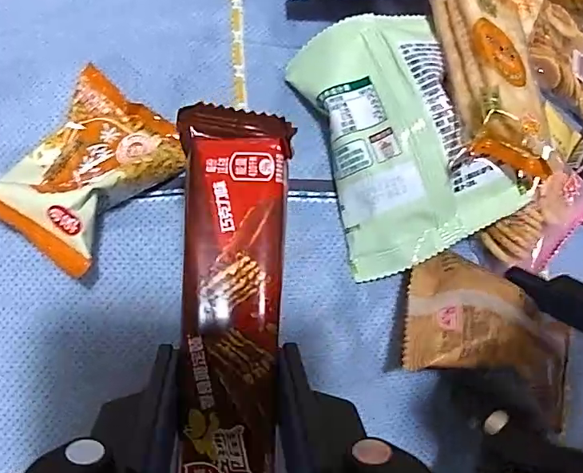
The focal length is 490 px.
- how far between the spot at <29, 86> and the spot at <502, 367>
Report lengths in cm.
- Close to 22.5 cm.
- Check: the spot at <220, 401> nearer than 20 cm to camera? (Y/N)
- Y
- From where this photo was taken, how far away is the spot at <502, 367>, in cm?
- Somewhere near 17.0 cm.
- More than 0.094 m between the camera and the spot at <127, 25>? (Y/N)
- Y
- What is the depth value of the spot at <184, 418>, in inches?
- About 4.4 in from the camera.
